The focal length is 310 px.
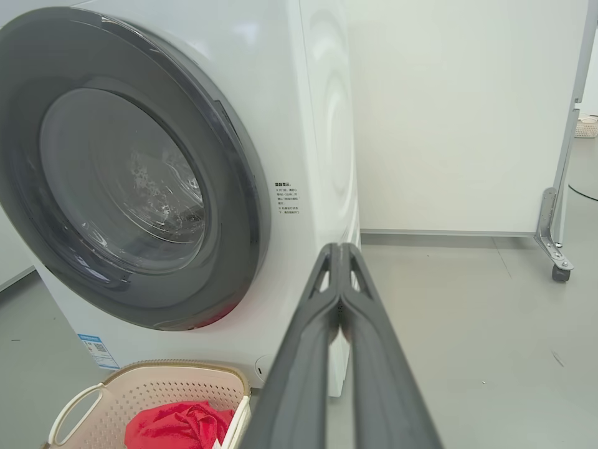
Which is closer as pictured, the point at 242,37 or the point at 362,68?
the point at 242,37

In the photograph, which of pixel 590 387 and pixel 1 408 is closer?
pixel 590 387

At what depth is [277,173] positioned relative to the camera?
399 millimetres

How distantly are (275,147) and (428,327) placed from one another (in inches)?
24.27

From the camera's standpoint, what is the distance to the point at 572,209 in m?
1.147

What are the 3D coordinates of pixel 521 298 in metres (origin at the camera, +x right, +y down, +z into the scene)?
(0.600, 0.201, 0.777)

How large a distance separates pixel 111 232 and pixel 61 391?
514 millimetres

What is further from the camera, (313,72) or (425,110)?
(425,110)

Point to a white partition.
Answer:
[458,113]

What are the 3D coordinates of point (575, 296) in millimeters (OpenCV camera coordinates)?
(734, 193, 742)

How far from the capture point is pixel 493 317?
0.735m

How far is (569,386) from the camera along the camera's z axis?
1.774 ft

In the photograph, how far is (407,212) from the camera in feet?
3.466

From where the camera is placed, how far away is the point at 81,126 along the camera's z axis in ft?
1.411

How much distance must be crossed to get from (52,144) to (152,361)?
403 millimetres

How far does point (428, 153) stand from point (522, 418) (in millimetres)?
717

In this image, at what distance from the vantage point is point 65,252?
487mm

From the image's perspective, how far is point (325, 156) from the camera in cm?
45.8
